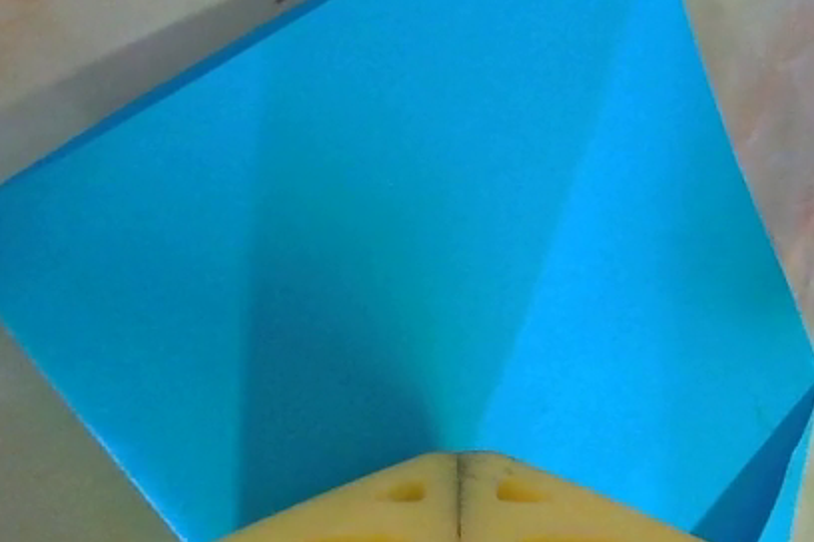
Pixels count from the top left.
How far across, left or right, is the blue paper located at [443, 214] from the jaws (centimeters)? Left by 0.2 cm.
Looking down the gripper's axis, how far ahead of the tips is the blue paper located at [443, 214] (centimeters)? Approximately 1.2 cm.
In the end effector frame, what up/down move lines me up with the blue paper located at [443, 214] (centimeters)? Up by 2.5 cm.
